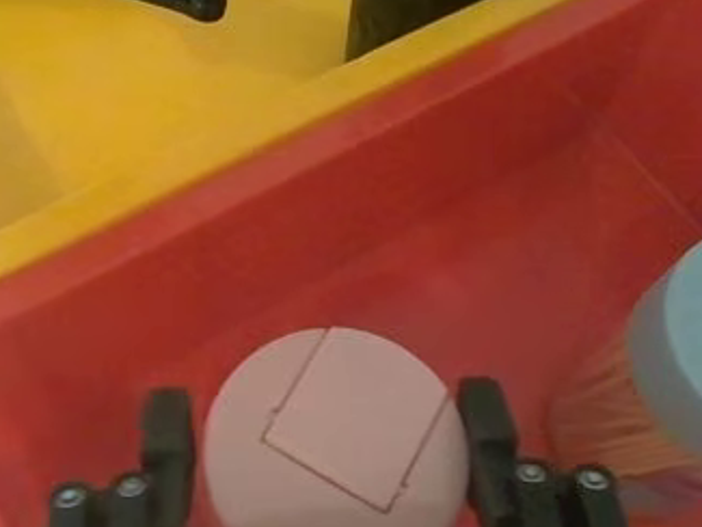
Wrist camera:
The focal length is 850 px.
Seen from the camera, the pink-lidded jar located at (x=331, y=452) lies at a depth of 6.4 inches.
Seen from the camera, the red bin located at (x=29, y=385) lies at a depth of 7.9 inches.
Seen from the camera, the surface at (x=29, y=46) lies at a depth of 11.4 inches.
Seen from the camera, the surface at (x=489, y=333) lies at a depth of 10.2 inches.
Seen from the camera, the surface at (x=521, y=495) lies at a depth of 6.0 inches.
